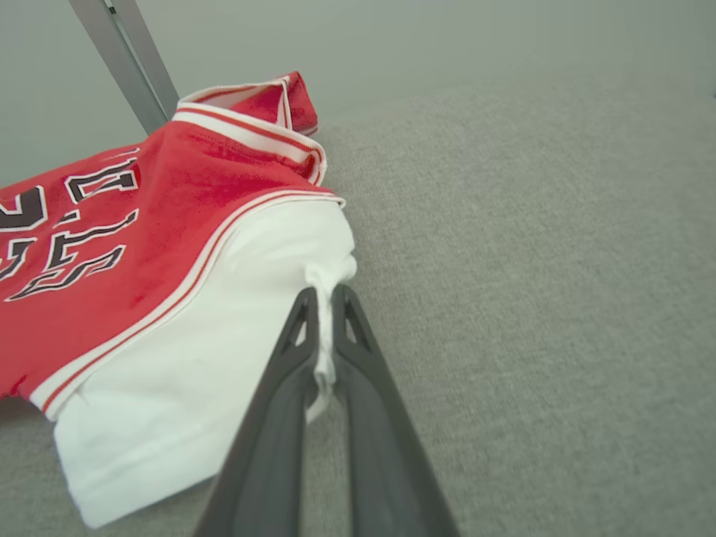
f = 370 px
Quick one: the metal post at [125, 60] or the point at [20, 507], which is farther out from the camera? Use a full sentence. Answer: Of the point at [20, 507] and the metal post at [125, 60], the more remote from the camera is the metal post at [125, 60].
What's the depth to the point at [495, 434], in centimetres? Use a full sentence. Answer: The camera is separated from the point at [495, 434] by 14.5cm.
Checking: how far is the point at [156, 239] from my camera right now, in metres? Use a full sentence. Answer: In camera coordinates, the point at [156, 239] has a depth of 0.172m.
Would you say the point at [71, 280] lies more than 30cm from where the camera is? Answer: no
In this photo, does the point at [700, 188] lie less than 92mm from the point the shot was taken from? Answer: no
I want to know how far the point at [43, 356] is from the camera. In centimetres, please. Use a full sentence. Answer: The depth of the point at [43, 356] is 14.0cm.
